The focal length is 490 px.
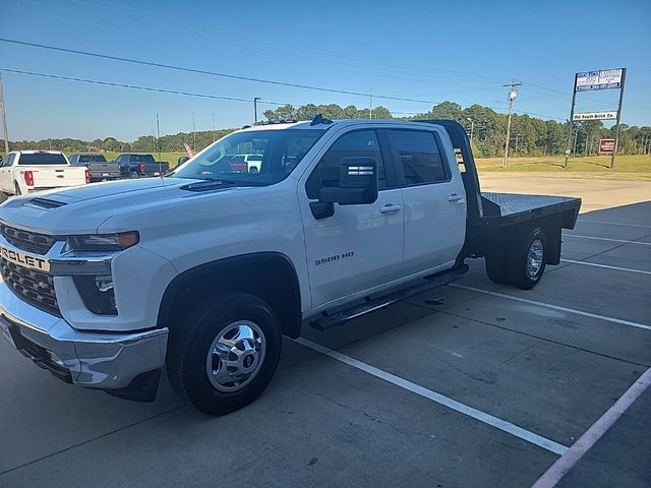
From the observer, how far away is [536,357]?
4.34 m

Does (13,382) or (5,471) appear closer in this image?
(5,471)

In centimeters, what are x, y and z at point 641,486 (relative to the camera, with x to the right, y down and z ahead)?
(170, 131, 265)

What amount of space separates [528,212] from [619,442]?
11.2ft

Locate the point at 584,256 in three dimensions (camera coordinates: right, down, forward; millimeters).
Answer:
(4571, 224, 8664)

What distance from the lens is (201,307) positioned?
3.13 m

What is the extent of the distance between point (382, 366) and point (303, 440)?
49.8 inches

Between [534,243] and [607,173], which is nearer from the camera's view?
[534,243]

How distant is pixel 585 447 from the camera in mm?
2982

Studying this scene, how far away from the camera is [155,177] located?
4.58 meters

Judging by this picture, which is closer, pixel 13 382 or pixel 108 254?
pixel 108 254

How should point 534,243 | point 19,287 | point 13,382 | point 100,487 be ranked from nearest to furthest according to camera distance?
point 100,487
point 19,287
point 13,382
point 534,243

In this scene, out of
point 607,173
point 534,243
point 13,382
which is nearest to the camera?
point 13,382

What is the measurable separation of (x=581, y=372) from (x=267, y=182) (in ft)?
9.78

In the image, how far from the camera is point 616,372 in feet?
13.3

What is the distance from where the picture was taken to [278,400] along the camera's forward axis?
3.59 metres

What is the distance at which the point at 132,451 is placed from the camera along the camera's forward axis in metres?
2.98

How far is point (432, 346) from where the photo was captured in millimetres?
4602

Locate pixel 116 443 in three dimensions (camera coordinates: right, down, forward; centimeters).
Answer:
(-131, 125, 307)

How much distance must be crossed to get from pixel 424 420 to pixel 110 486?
6.39ft

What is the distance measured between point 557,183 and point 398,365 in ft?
89.9

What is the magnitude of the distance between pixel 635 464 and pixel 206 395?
2.59 m

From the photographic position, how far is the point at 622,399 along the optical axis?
359 cm
